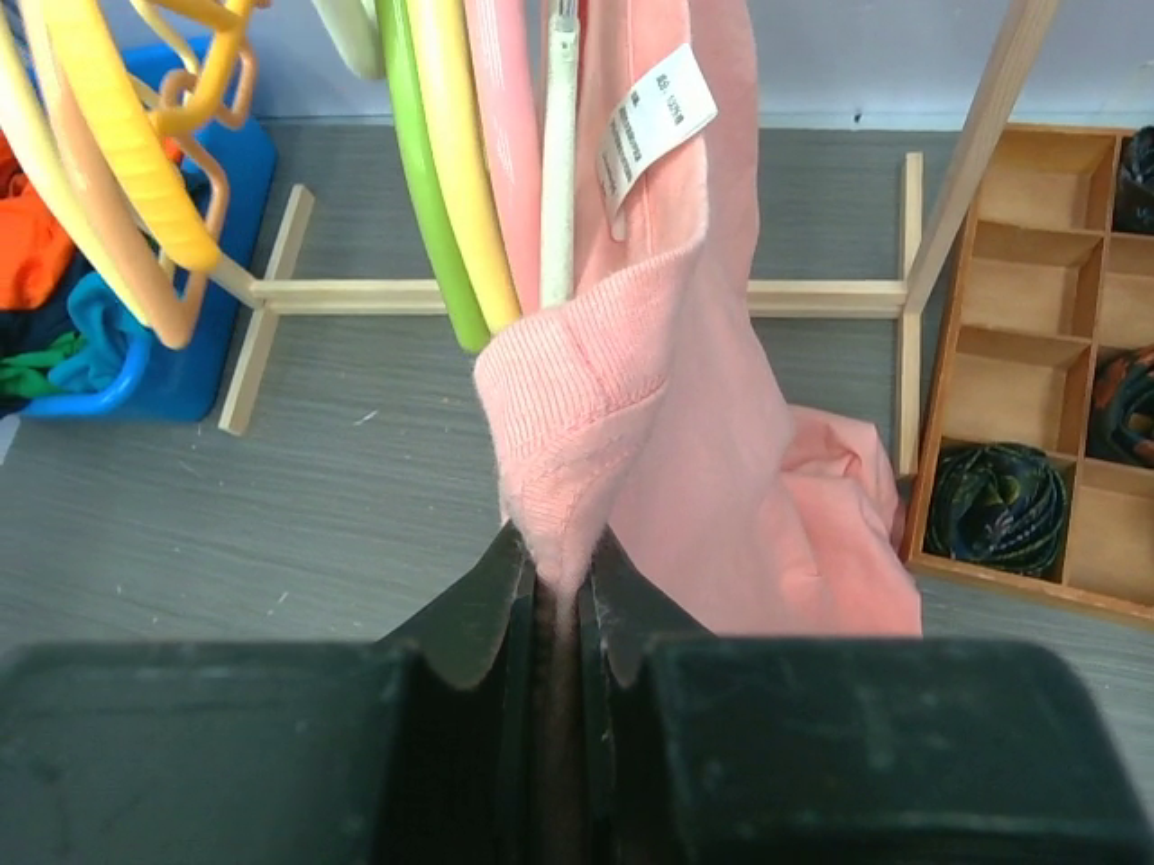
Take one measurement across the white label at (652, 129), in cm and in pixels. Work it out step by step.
True size ~ 3.1 cm
Opposite edges: (604, 193), (699, 67)
Size in pixels = sqrt((699 - 604)**2 + (193 - 67)**2) = 158 px
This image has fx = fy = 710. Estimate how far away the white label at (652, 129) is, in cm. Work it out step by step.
Depth = focal length * true size / size in pixels = 710 * 3.1 / 158 = 13.9 cm
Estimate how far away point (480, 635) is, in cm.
8.2
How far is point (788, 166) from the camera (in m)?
0.624
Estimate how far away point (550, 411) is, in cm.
10.6
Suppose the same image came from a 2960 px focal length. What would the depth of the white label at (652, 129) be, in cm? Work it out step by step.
Depth = focal length * true size / size in pixels = 2960 * 3.1 / 158 = 58.1 cm
